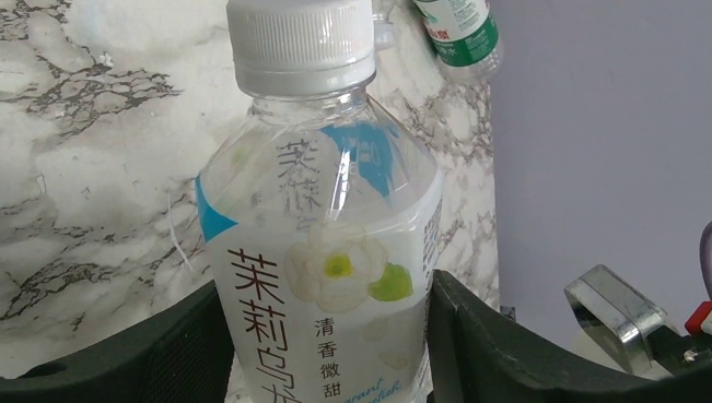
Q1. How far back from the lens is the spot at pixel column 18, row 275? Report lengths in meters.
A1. Approx. 0.171m

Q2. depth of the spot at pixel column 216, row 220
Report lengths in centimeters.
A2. Approx. 10.2cm

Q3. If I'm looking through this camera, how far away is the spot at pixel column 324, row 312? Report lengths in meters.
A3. Approx. 0.105m

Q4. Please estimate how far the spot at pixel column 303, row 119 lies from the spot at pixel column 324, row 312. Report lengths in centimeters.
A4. Approx. 4.3cm

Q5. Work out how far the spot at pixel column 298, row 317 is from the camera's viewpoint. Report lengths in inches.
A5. Approx. 4.1in

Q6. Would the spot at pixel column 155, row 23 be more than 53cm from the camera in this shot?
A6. Nope

